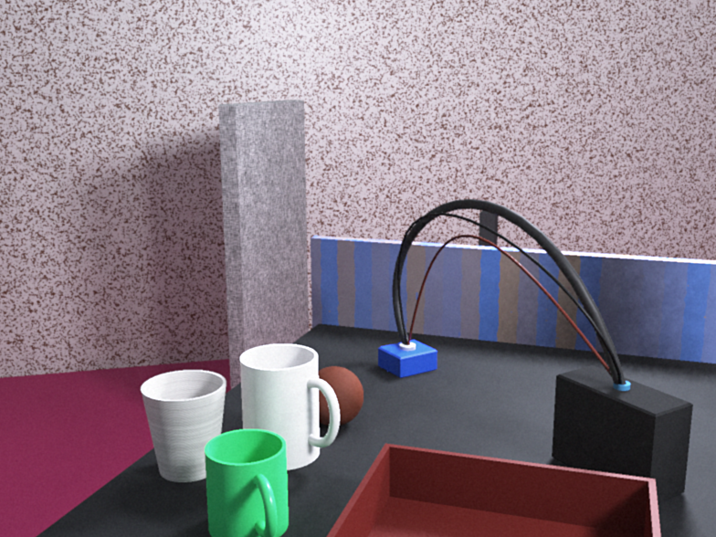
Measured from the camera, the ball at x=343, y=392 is 90.3 cm away.
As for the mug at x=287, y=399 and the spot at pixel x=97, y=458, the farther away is the spot at pixel x=97, y=458.
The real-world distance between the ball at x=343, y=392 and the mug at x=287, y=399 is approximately 10.6 cm.
